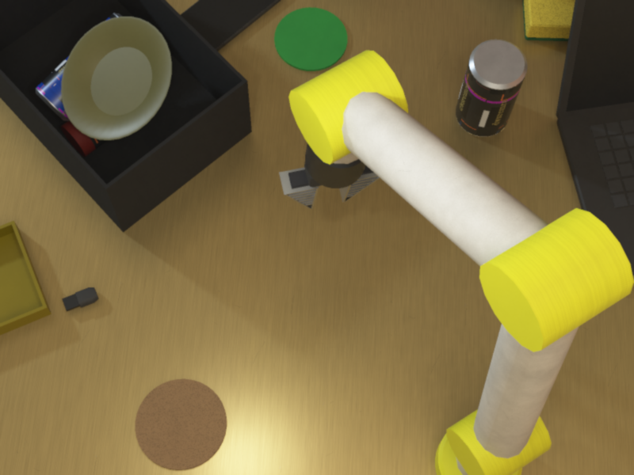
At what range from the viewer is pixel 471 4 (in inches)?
53.79

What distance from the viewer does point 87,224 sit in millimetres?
1239

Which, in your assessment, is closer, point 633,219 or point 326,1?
point 633,219

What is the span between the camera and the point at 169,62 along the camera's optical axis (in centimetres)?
115.9

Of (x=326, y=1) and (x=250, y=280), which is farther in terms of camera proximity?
(x=326, y=1)

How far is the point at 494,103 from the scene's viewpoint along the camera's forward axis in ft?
3.974

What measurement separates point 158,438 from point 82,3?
22.67 inches

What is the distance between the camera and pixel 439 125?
1297 mm

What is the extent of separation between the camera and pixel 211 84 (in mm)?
1275

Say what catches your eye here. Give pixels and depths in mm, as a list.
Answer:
- plug (81, 298): 1191 mm
- can (490, 87): 1183 mm

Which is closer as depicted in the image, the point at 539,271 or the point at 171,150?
the point at 539,271

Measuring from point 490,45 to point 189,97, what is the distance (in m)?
0.373

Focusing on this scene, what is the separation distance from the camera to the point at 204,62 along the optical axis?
124.1 cm

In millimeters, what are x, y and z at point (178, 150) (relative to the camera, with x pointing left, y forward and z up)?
(155, 1181, 98)

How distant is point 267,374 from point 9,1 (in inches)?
21.49

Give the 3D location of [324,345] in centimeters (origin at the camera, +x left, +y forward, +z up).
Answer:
(-0.8, 118.8, -12.2)

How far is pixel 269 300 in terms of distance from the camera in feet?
3.960

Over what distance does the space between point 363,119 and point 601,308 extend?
0.243 meters
